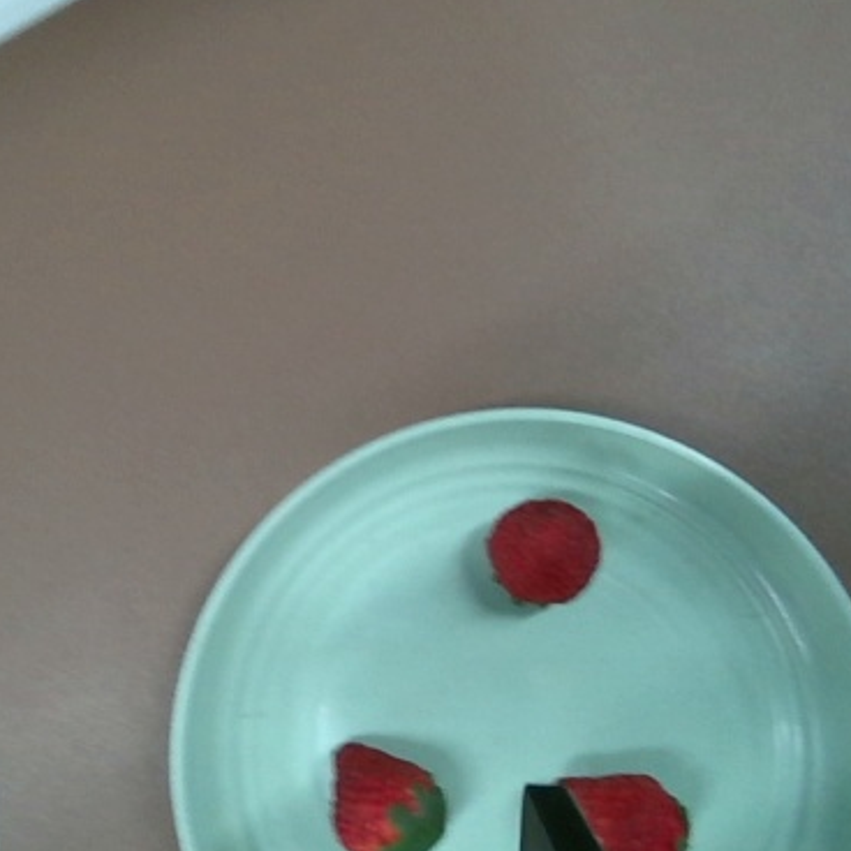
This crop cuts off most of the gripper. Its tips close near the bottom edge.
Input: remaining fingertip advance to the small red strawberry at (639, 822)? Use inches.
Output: Measured along the approach axis, the fingertips are short of the small red strawberry at (639, 822) by 3.0 inches.
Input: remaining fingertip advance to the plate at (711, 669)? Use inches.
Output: Measured along the approach axis, the fingertips are short of the plate at (711, 669) by 3.9 inches.
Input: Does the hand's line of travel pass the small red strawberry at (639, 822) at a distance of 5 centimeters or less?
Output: no
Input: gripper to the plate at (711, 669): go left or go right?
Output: From the hand's current position, the plate at (711, 669) is to the right.
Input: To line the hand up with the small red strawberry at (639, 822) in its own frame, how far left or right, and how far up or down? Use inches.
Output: Aligning the claw with the small red strawberry at (639, 822) in the gripper frame takes 3.9 inches right and 1.3 inches down.
